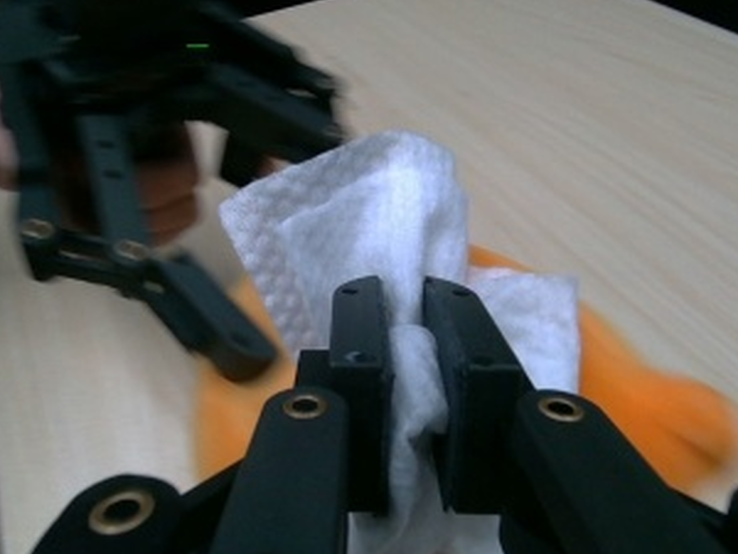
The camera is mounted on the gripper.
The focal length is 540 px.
- Depth reading at the white wipe located at (380, 232)?
(A) 117 mm (B) 254 mm
- A
- Depth reading at point (394, 286)?
(A) 54 mm (B) 28 mm (C) 104 mm
- C
- Depth reading at point (20, 515)?
(A) 107 mm (B) 358 mm (C) 58 mm (D) 195 mm
- D
- Depth reading at point (178, 446)?
(A) 215 mm (B) 101 mm (C) 455 mm (D) 48 mm
- A
- Depth reading at point (537, 124)?
(A) 209 mm (B) 117 mm (C) 375 mm
- C
- Depth reading at point (709, 304)?
(A) 266 mm (B) 148 mm (C) 477 mm
- A
